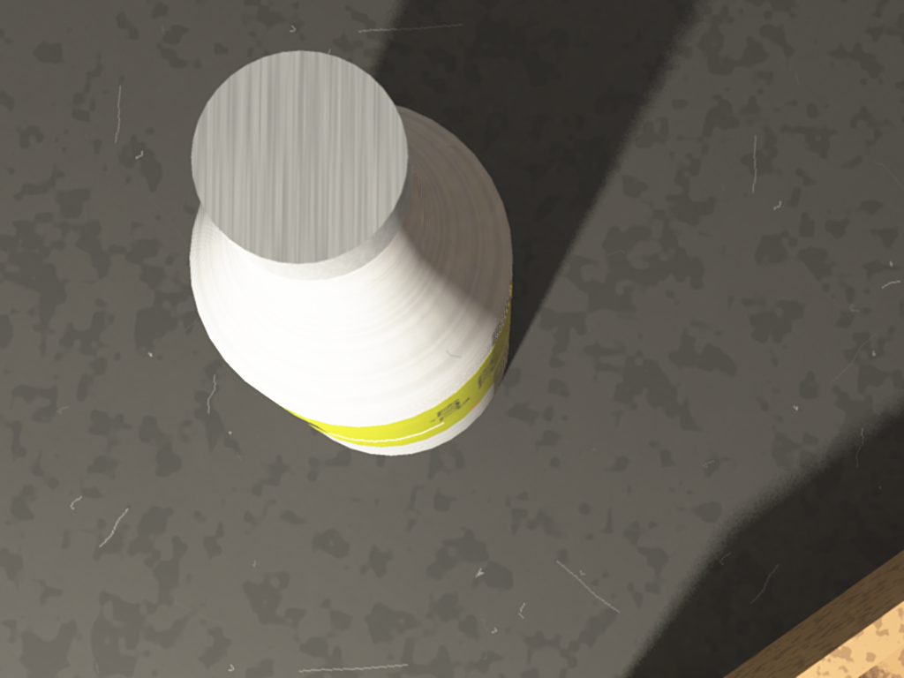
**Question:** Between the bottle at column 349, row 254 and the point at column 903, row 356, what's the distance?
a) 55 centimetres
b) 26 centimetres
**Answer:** b)

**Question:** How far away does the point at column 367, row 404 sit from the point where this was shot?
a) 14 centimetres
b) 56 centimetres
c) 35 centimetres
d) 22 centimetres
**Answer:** c)

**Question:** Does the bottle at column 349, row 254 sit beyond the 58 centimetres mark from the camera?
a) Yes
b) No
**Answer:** b)

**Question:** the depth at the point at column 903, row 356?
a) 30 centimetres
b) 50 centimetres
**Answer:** b)

